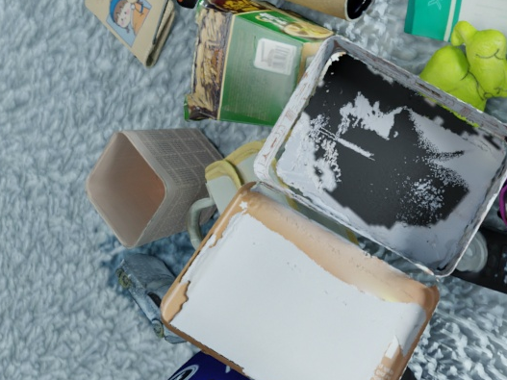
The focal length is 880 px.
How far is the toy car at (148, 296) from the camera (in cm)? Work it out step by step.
Edge pixels: (122, 258), (184, 341)
True size ≈ 11.2 cm
Size in the image = sqrt((184 - 122)^2 + (341 - 258)^2) = 104 px
Distance from the camera = focal length * true size / size in the image = 880 * 11.2 / 104 = 94.8 cm
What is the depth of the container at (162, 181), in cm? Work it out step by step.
Edge pixels: (85, 188), (205, 188)
True size ≈ 12.1 cm
Size in the image = 205 - 85 = 120 px
Distance from the camera = focal length * true size / size in the image = 880 * 12.1 / 120 = 88.7 cm
